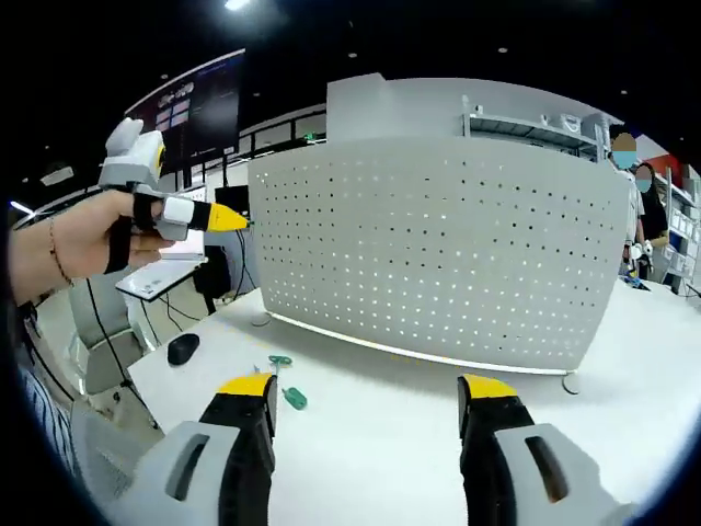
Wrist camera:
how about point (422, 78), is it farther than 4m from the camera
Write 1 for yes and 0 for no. 0
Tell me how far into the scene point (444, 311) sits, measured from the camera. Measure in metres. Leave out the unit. 0.353
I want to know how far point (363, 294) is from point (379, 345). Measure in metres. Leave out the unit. 0.112
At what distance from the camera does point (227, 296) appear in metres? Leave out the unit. 2.296
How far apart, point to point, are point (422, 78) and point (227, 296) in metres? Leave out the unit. 3.559
